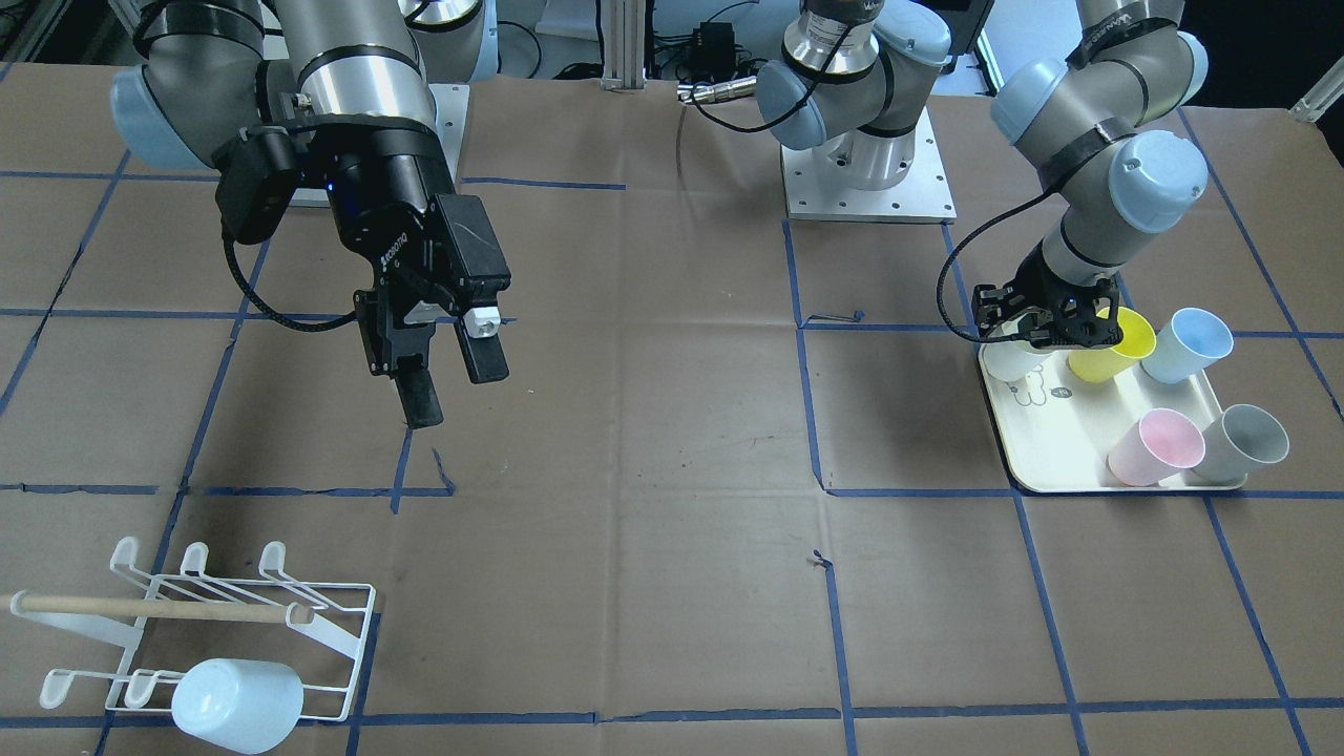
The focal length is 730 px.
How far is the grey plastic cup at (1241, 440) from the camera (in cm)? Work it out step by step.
Opposite edges: (1241, 405), (1241, 474)
Physical span ≈ 8.3 cm
Apparent span = 474 − 405 = 69 px
Distance from the camera = focal length × physical span ÷ apparent span = 730 × 8.3 ÷ 69 = 87.8 cm
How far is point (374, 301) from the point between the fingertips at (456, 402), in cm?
10.8
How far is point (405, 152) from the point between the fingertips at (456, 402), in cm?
15.3
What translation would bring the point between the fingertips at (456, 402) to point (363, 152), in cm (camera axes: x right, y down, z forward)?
-5.0, -14.8, -1.4
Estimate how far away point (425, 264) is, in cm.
42.9
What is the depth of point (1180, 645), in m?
0.797
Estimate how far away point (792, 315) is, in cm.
98.6
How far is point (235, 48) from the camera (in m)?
0.546
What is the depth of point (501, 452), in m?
0.869
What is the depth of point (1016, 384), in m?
0.946
